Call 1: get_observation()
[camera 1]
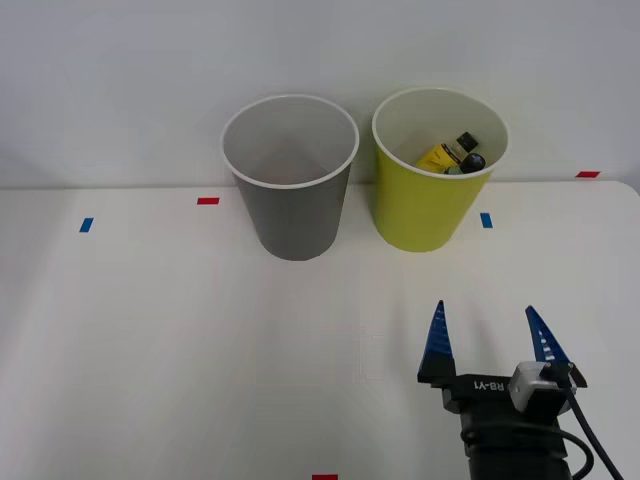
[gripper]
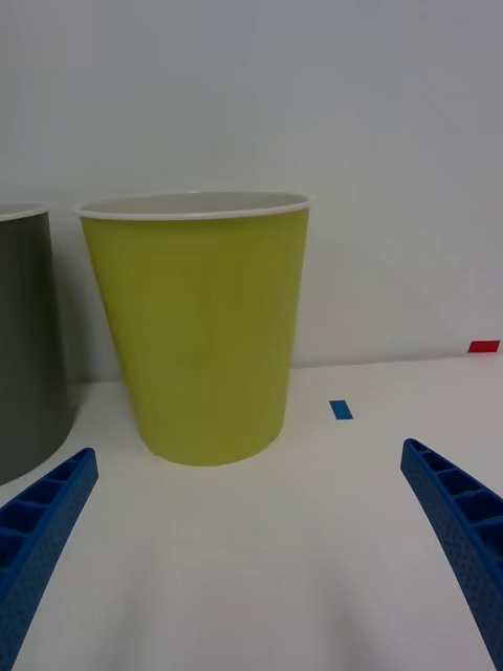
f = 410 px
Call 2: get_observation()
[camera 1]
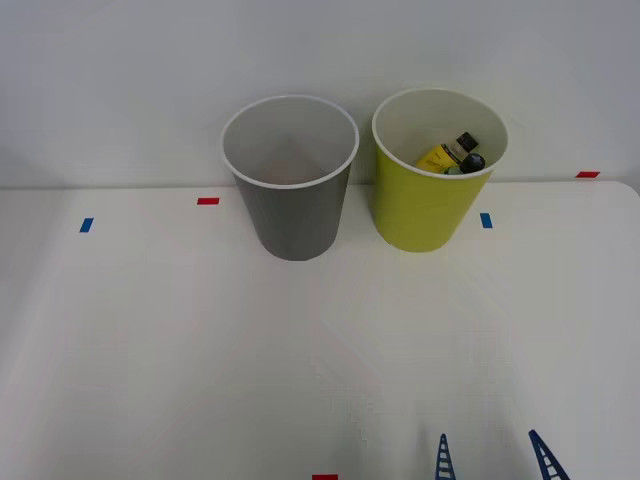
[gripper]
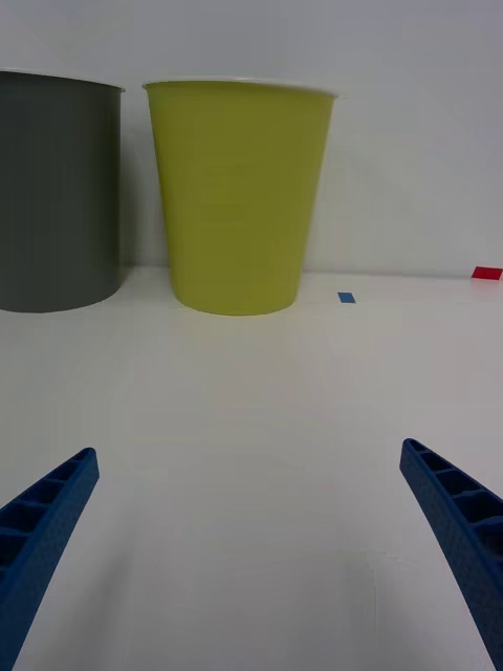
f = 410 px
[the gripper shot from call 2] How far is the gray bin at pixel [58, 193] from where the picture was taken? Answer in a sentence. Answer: The z-distance from the camera to the gray bin at pixel [58, 193] is 40.2 centimetres.
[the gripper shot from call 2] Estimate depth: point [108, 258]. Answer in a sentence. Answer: The estimated depth of point [108, 258] from the camera is 48.1 centimetres.
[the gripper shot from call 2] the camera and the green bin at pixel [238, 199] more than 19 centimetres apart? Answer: yes
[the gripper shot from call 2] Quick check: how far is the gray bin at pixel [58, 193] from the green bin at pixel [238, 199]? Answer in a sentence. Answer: The real-world distance between the gray bin at pixel [58, 193] and the green bin at pixel [238, 199] is approximately 17.8 centimetres.
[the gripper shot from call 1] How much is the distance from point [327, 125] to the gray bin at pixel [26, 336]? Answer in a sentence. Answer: A straight line from point [327, 125] to the gray bin at pixel [26, 336] would be 35.7 centimetres long.
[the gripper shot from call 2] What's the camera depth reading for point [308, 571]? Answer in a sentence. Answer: In camera coordinates, point [308, 571] has a depth of 19.5 centimetres.
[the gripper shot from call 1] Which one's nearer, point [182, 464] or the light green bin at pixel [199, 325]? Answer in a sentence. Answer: Measured from the camera, the closer of point [182, 464] and the light green bin at pixel [199, 325] is the light green bin at pixel [199, 325].
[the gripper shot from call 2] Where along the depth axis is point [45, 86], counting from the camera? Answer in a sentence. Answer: The estimated depth of point [45, 86] from the camera is 35.3 centimetres.
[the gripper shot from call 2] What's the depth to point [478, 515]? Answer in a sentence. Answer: From the lens, point [478, 515] is about 11.0 centimetres away.
